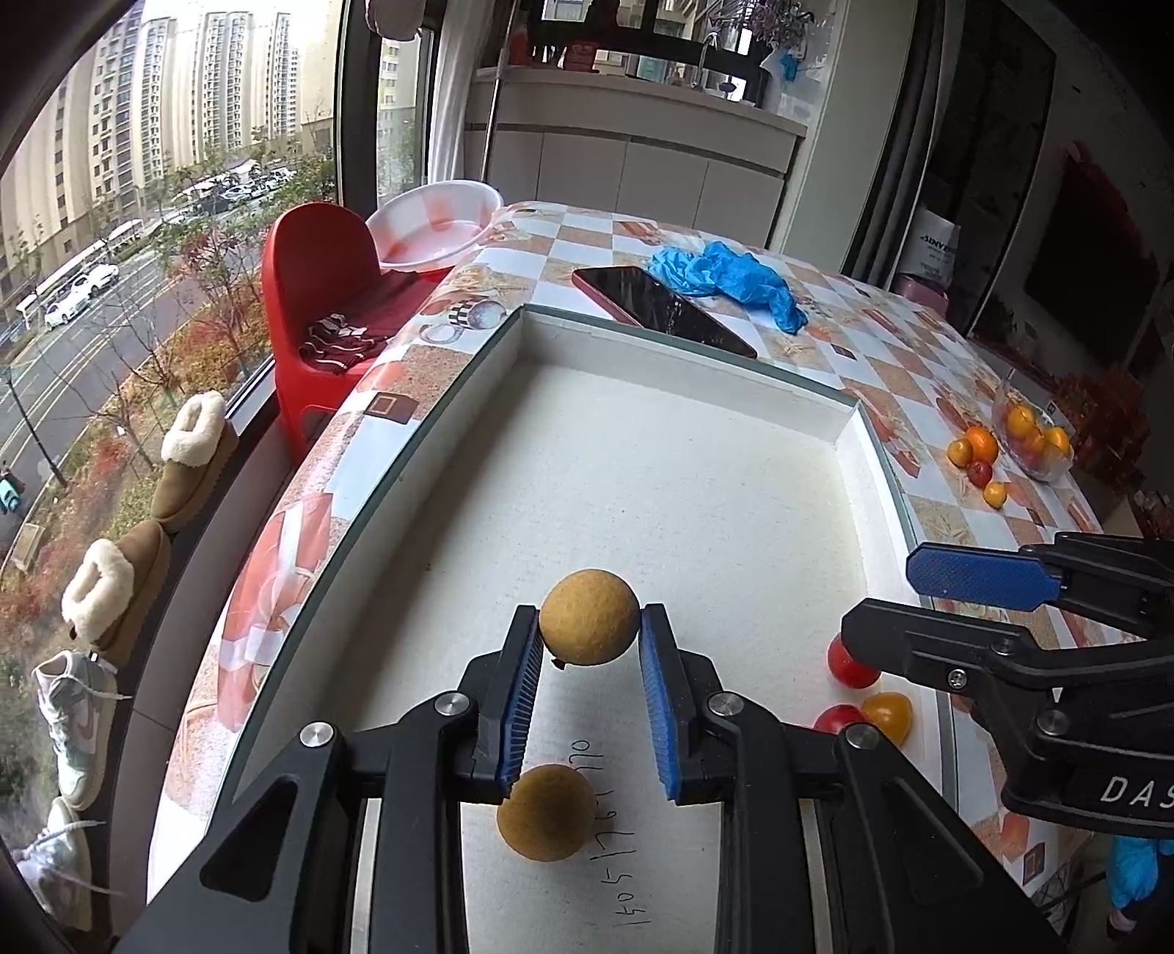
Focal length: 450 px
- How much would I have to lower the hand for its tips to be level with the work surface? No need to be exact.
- 2 cm.
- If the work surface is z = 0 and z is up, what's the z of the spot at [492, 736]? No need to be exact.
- 6 cm.
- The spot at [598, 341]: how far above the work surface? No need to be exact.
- 2 cm.
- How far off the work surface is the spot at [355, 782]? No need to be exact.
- 6 cm.
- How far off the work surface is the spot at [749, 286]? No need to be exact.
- 2 cm.
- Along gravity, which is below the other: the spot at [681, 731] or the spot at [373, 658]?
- The spot at [373, 658].
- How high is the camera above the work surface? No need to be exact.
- 14 cm.
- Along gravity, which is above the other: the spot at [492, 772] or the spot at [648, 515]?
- The spot at [492, 772].
